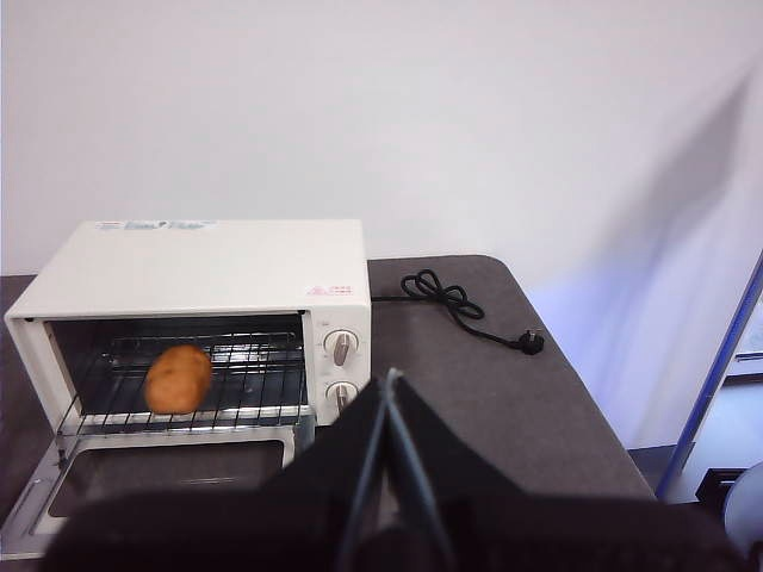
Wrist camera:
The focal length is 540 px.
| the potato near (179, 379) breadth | 0.07 metres |
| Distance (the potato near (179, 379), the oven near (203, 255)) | 0.15 metres |
